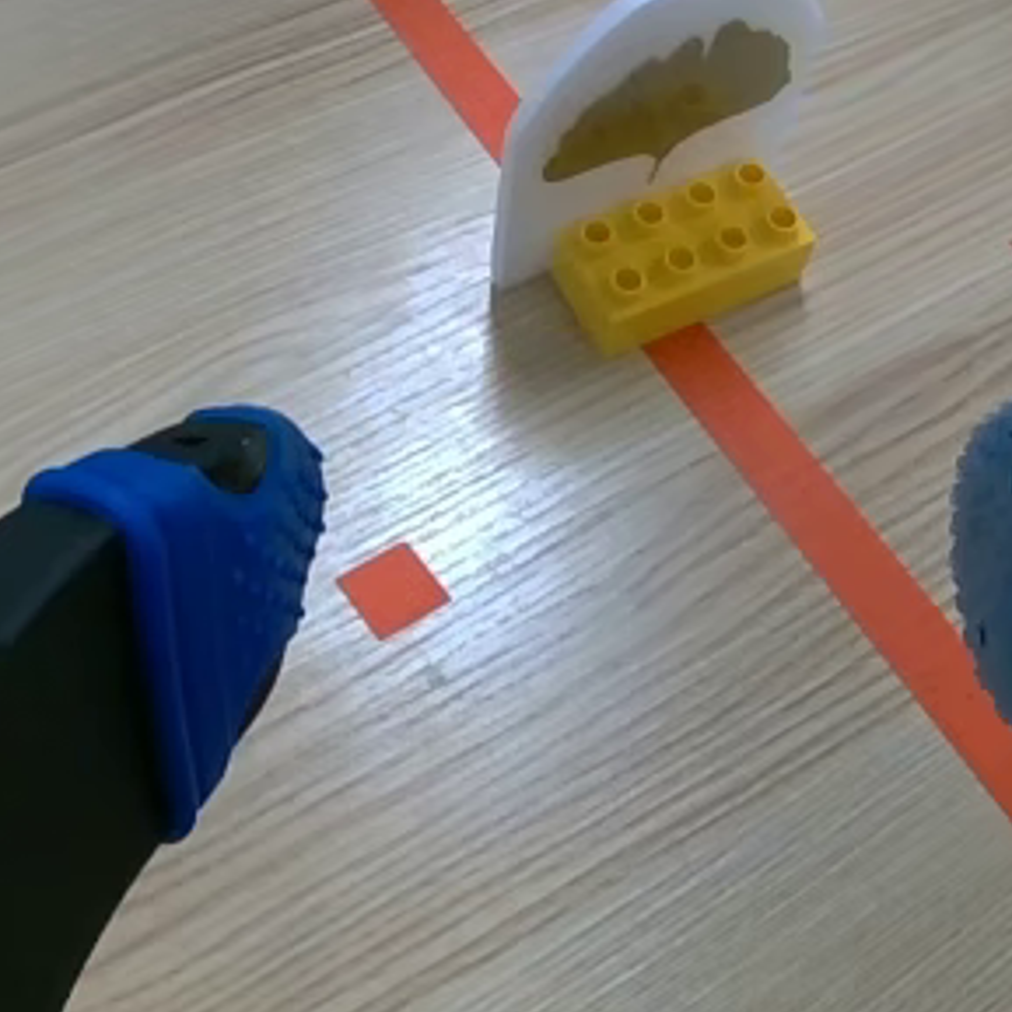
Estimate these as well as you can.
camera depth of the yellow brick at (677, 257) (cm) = 37
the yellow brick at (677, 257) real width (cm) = 4
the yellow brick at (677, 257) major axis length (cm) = 7
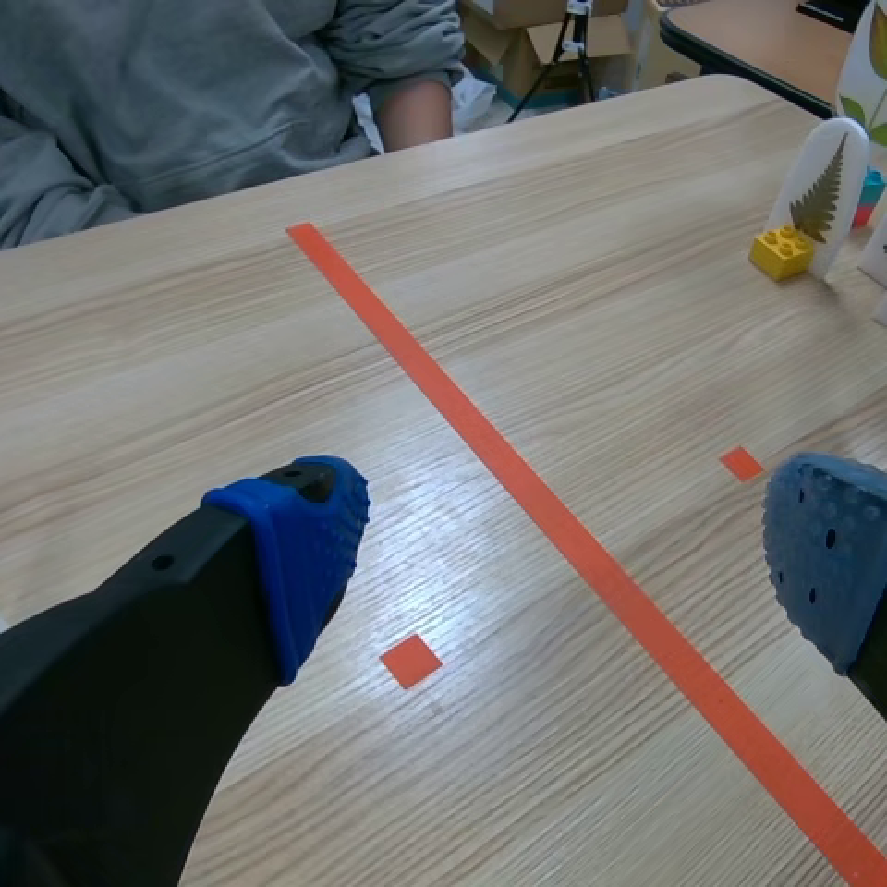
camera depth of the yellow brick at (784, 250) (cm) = 53
